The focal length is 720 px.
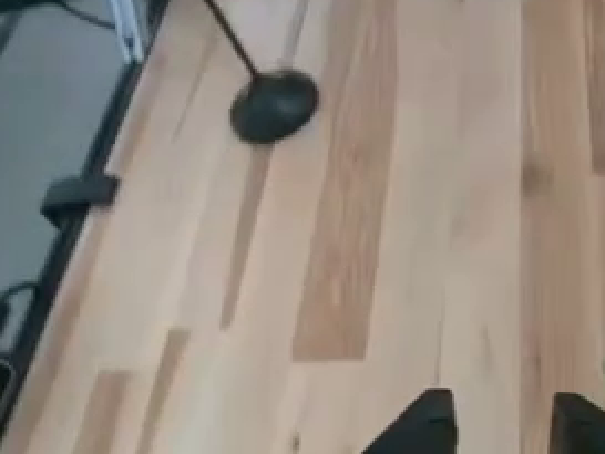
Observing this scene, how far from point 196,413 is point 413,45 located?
11.67 inches

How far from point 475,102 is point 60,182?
1.005 ft

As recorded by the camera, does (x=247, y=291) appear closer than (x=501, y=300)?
No

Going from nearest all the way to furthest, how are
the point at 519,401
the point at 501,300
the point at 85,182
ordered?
the point at 519,401 → the point at 501,300 → the point at 85,182

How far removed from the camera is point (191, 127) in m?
0.565

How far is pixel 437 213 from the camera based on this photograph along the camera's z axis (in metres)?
0.431

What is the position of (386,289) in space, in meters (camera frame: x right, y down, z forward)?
(0.049, 0.036, 0.413)

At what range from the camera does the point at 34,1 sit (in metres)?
0.758

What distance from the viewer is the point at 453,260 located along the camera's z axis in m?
0.407

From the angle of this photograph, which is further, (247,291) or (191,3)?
(191,3)

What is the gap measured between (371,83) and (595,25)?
15.8 centimetres

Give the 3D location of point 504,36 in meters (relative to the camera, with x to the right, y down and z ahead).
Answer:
(0.141, -0.132, 0.499)

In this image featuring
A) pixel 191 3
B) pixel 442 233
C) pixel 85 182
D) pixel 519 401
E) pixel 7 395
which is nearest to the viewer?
pixel 519 401

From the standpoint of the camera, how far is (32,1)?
29.86 inches

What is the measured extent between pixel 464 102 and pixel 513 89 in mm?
33

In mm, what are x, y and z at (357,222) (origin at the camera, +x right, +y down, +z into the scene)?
(36, -2, 451)

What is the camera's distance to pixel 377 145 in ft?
1.584

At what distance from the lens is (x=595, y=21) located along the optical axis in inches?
18.71

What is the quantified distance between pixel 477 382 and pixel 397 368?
45 mm

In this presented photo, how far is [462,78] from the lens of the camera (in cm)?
49.0

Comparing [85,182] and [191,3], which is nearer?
[85,182]

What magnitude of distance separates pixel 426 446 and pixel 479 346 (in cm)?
30.2

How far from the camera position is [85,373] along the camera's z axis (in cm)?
46.2
